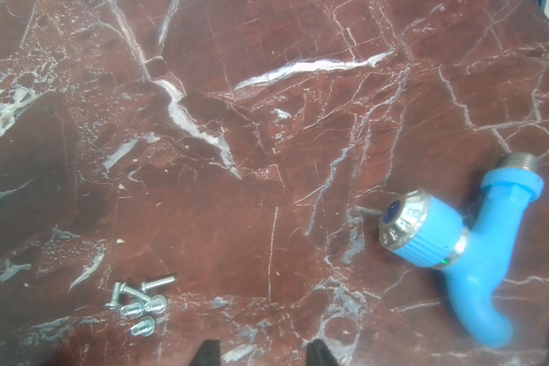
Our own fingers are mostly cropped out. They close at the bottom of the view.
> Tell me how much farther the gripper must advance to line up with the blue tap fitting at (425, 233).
around 5.3 cm
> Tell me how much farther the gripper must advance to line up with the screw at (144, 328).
around 5.2 cm
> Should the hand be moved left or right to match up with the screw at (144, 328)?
left
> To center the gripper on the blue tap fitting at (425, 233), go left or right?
right
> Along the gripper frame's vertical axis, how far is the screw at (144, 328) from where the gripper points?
down: 5.1 cm
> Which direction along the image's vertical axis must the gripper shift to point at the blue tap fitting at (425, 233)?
up
